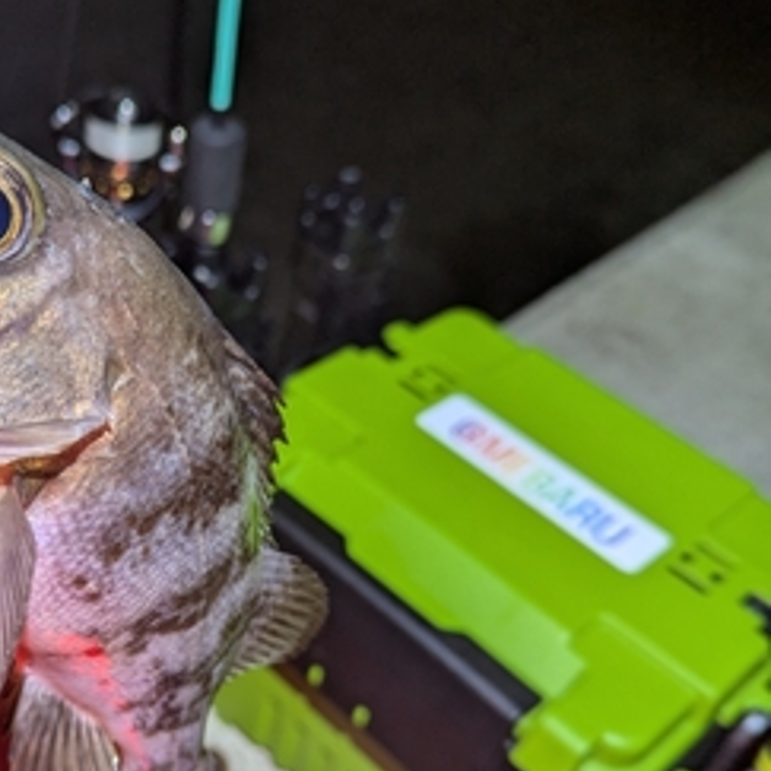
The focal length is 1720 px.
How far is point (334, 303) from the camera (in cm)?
118.1
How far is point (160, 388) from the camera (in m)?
0.56
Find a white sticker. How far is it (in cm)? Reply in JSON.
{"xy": [547, 483], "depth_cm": 88.7}
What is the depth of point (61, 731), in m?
0.64
